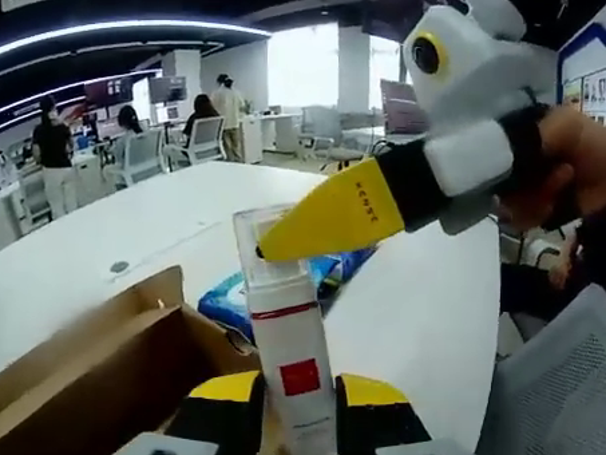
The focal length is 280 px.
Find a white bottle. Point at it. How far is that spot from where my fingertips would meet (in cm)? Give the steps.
Where the fingertips would meet: at (295, 352), depth ≈ 12.4 cm
White bottle: at (290, 357), depth ≈ 10.0 cm
Forward = object depth − fingertip depth = 10.0 − 12.4 = -2.4 cm
Right of the fingertips ≈ -0.1 cm
Down from the fingertips ≈ -0.8 cm
Distance = √(forward² + right² + down²) = √((-2.4)² + (-0.1)² + (-0.8)²) = 2.5 cm
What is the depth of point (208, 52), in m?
4.872
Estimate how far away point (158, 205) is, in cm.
73.2
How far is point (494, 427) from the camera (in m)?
0.192
